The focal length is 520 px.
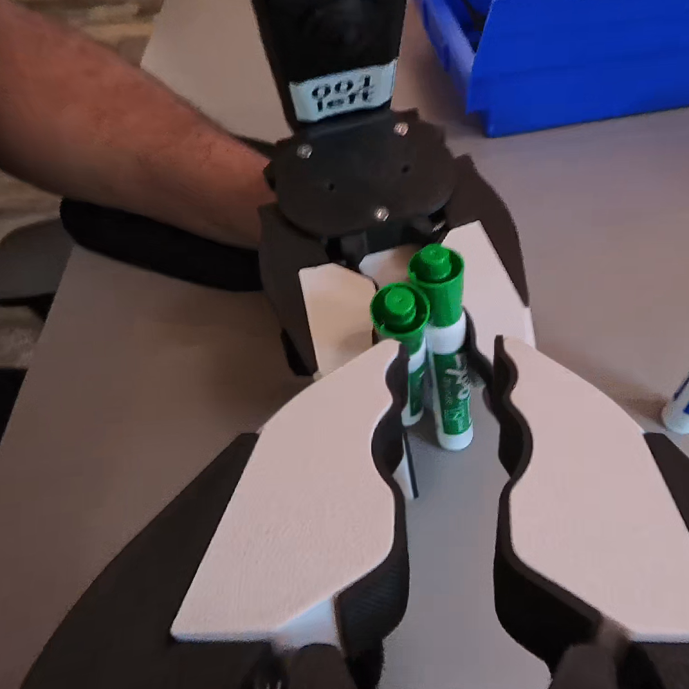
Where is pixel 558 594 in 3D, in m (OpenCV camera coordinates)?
(0.028, 0.032, 0.060)

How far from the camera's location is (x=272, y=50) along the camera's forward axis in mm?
174

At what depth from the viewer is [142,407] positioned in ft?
1.006

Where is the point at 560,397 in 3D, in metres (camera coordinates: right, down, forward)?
(0.043, 0.011, 0.096)

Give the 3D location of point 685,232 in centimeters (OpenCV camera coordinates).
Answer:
(22.8, -7.5, 31.2)

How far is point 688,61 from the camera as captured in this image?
1.165ft

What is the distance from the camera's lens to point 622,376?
0.849 feet

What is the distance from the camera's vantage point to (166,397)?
0.307 m

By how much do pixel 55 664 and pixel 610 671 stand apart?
0.063 meters

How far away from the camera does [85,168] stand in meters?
0.357

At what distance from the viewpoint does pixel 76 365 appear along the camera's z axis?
1.093 feet

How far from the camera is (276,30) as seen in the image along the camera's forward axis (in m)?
0.162

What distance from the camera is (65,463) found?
29.3 centimetres

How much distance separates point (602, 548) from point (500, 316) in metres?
0.130

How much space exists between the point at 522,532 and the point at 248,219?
10.82 inches
